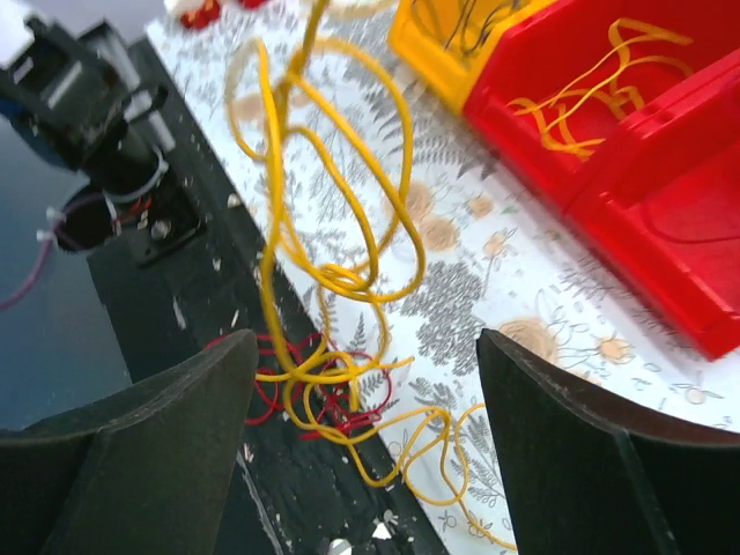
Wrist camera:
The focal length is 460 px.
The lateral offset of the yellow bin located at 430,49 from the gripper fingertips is 50 mm to the right.
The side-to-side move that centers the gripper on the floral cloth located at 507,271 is 97 mm to the right.
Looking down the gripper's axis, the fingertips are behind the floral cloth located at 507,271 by 131 mm.
